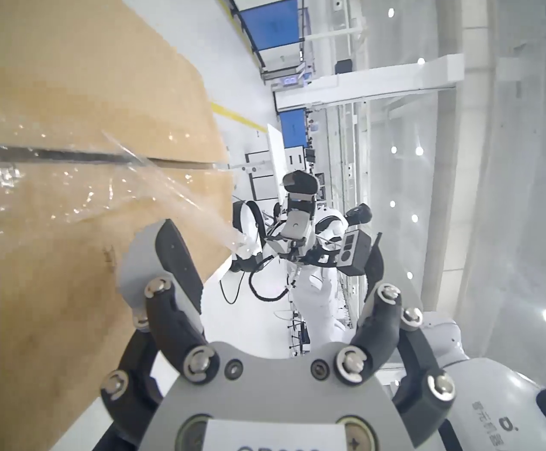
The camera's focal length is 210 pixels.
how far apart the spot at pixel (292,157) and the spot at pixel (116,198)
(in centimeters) Approximately 300.1 centimeters.
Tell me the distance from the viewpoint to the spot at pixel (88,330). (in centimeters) I'd say 10.3 centimeters.
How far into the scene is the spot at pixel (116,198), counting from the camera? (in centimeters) 12.5 centimeters.
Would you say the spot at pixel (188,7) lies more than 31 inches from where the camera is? Yes
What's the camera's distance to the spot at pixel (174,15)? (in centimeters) The spot at pixel (174,15) sits about 154.4 centimeters away.
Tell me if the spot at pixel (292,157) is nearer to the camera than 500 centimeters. Yes
